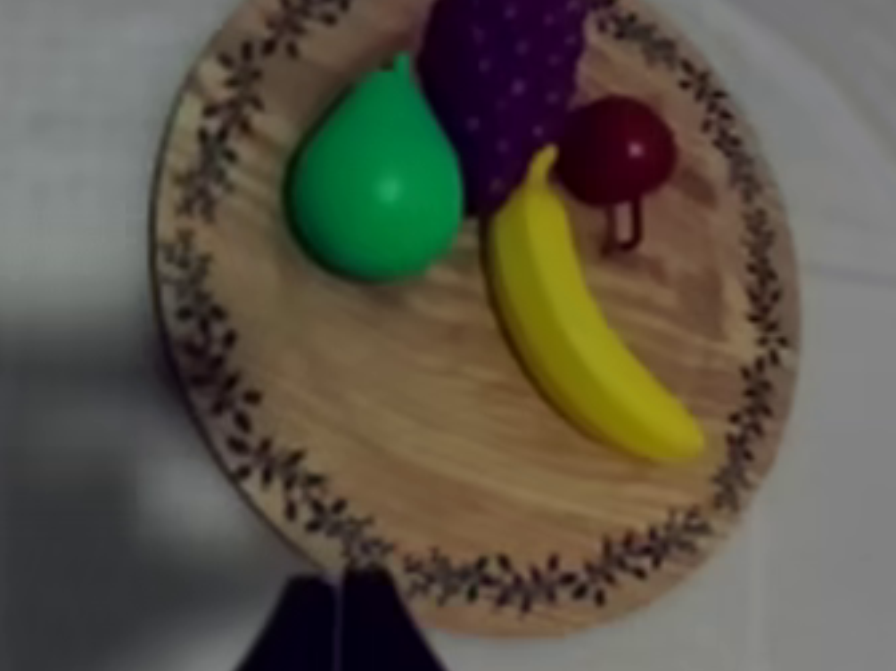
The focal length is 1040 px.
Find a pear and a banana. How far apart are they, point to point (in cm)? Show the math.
Pear: at (375, 183), depth ~ 36.2 cm
Banana: at (576, 324), depth ~ 39.7 cm
Difference in the image plane ~ 9.1 cm
Depth difference = 39.7 - 36.2 = 3.5 cm
Straight-line distance = sqrt(difference in the image plane**2 + depth difference**2) = sqrt(9.1**2 + 3.5**2) = 9.7 cm
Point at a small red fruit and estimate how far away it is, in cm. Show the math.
Pixel: (621, 151)
Opposite edges: (589, 204), (642, 102)
Apparent span = sqrt((642 - 589)**2 + (204 - 102)**2) = 115 px
Physical span ~ 5.0 cm
Depth = focal length * physical span / apparent span = 1040 * 5.0 / 115 = 45.2 cm
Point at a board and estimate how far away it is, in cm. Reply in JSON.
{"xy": [389, 434], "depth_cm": 39.8}
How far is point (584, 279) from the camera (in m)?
0.442
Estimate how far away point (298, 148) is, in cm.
39.6
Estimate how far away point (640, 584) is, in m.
0.419
